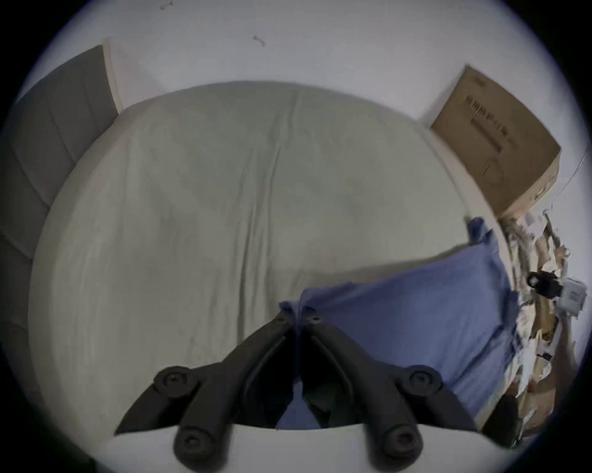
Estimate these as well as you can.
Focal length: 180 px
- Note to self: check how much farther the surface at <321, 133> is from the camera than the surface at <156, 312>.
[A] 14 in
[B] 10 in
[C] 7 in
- C
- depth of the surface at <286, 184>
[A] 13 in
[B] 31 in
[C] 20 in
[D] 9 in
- D
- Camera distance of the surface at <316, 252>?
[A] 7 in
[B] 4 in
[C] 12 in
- A
